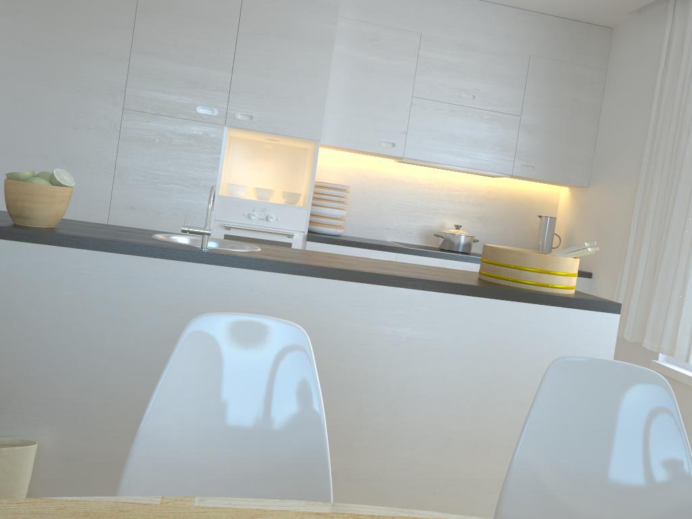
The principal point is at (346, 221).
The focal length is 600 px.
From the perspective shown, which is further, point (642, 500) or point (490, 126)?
point (490, 126)

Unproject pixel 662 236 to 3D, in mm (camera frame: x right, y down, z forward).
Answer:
(1771, 84, 3346)

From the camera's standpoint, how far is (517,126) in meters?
4.21

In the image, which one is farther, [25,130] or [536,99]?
[536,99]

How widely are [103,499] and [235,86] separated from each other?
314 centimetres

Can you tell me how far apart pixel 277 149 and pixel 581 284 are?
233 centimetres

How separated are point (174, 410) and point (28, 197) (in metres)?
1.06

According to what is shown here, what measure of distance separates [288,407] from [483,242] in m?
3.58

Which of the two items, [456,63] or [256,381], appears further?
[456,63]

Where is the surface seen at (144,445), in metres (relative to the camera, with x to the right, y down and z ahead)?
(-0.39, 0.44, 1.17)

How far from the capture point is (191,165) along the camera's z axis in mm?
3652

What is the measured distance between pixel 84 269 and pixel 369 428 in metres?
1.07

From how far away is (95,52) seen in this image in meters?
3.53

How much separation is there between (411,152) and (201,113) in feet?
4.63

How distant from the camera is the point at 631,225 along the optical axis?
3673 millimetres

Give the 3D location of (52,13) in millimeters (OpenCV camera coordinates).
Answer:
(-1708, -1209, 3478)

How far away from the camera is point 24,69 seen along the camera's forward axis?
3.47m

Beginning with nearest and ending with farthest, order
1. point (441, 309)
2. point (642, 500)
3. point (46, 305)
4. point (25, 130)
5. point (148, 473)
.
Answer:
point (148, 473)
point (642, 500)
point (46, 305)
point (441, 309)
point (25, 130)

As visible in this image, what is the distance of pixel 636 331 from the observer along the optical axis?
3.47 m

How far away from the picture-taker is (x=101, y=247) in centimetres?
187

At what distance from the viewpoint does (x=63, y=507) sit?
76 cm

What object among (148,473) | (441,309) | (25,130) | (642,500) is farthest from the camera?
(25,130)

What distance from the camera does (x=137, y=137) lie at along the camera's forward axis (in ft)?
11.8
